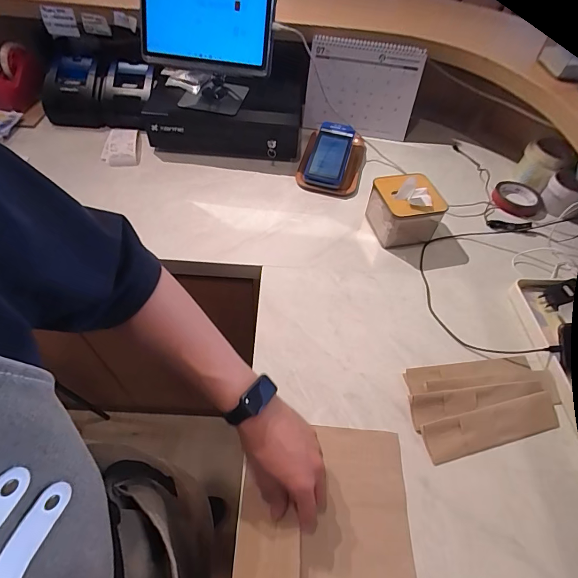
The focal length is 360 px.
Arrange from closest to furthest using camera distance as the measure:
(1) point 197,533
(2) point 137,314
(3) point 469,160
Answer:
1. (2) point 137,314
2. (1) point 197,533
3. (3) point 469,160

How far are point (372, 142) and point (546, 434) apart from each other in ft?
2.40

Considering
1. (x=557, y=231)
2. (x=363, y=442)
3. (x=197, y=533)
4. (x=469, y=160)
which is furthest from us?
(x=469, y=160)

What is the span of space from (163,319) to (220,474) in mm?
1220

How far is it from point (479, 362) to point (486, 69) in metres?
0.65

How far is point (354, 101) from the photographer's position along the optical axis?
0.92 m

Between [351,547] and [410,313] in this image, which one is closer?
[351,547]

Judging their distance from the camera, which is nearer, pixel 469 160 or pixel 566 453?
pixel 566 453

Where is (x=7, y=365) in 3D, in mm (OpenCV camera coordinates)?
(-146, 39, 188)

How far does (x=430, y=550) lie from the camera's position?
1.375 feet

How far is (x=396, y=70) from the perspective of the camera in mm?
854

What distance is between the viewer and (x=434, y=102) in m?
0.94

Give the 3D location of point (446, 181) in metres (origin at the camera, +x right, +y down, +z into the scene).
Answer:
(0.364, -0.249, 0.841)

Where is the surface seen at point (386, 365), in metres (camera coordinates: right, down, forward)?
(0.150, 0.117, 0.557)

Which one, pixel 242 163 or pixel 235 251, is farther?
pixel 242 163

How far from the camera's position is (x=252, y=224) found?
28.47 inches

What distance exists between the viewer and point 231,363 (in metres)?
0.40

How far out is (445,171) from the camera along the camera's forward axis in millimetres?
852

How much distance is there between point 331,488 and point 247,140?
0.70 meters

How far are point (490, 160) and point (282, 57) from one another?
56.1 cm

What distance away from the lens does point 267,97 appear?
0.85 metres

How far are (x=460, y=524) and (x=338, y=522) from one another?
148 millimetres

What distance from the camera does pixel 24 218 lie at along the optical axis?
25.0cm
